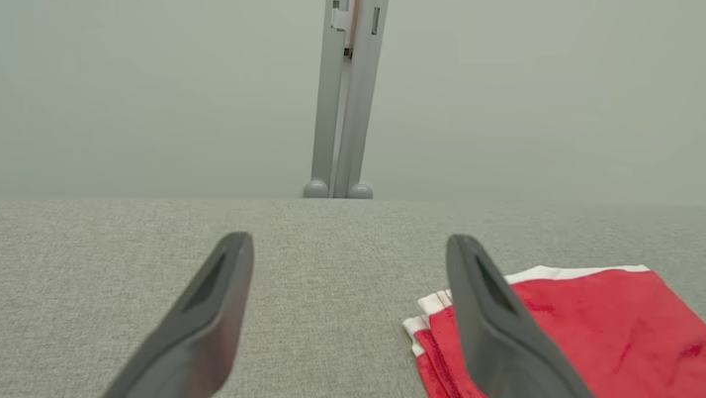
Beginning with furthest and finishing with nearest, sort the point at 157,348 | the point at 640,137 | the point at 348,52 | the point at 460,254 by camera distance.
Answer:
the point at 640,137 → the point at 348,52 → the point at 460,254 → the point at 157,348

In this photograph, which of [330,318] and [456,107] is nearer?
[330,318]

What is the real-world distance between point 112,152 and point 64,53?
0.140 metres

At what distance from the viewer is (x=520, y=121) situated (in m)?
0.787

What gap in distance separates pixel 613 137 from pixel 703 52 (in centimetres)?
18.8

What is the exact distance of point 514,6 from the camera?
70.0 cm

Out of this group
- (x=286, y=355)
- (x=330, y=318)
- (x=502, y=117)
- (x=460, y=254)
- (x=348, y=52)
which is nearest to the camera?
(x=460, y=254)

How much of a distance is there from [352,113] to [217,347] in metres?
0.659

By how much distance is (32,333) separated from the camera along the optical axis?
0.241m

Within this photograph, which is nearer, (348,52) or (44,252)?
(44,252)

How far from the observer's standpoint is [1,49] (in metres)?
0.578

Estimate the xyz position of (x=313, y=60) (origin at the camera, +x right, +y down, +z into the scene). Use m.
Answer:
(-0.055, -0.192, 0.679)

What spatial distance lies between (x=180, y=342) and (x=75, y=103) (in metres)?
0.667

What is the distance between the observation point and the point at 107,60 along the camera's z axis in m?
0.614

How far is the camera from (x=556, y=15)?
720 mm

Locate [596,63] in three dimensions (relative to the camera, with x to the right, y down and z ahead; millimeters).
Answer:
(379, -210, 771)

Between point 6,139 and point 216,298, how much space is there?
2.311ft

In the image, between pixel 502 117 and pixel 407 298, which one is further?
pixel 502 117

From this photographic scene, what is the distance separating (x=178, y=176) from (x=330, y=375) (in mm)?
540

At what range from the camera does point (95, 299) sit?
0.883 feet

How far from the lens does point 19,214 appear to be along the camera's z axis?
0.348m

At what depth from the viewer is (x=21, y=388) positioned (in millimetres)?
210

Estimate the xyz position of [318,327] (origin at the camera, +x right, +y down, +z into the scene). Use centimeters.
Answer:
(-1.9, 7.3, 27.1)
